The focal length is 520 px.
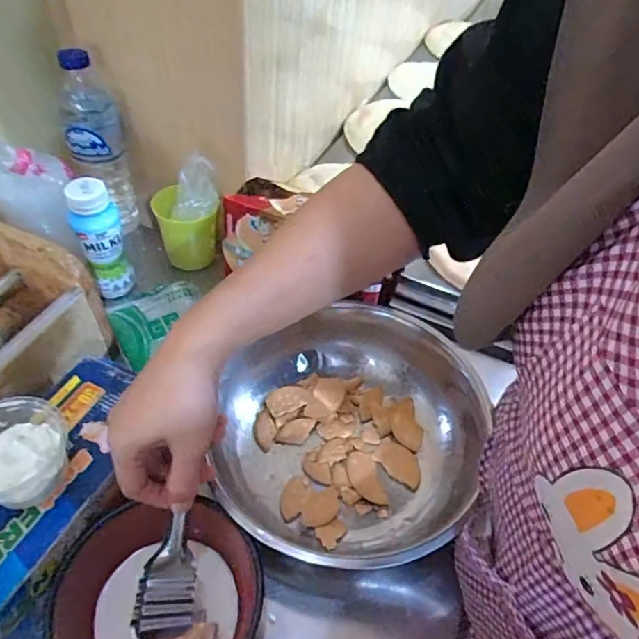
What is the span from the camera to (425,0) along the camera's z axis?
1.108 meters

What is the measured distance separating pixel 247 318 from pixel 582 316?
7.89 inches

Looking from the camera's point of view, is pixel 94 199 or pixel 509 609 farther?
pixel 94 199

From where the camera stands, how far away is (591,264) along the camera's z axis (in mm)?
199

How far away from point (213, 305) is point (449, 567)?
12.29 inches

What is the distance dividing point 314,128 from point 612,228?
694 millimetres

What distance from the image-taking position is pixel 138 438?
0.331 meters

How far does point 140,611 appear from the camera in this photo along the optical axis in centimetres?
35.4

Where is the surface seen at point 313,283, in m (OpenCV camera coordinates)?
(-0.004, -0.024, 0.343)

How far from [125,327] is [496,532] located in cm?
42.1

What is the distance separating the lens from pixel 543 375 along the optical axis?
22.8cm

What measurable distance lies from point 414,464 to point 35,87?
56.8 centimetres

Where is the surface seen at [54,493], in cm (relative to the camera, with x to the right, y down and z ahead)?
(-19.3, 12.7, 37.7)

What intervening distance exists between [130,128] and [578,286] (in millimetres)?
624

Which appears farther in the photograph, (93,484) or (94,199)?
(94,199)

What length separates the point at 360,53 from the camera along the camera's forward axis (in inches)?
35.12

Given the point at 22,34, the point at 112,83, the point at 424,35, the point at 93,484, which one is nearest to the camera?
the point at 93,484

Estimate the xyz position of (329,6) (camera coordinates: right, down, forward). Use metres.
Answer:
(0.013, -0.415, 0.692)

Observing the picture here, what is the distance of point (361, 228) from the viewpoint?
0.336 m

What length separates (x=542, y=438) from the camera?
0.219m

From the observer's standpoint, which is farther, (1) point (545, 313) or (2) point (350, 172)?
(2) point (350, 172)

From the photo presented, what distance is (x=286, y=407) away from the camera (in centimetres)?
53.1

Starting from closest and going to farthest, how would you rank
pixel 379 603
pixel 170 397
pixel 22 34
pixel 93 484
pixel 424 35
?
pixel 170 397 < pixel 93 484 < pixel 379 603 < pixel 22 34 < pixel 424 35
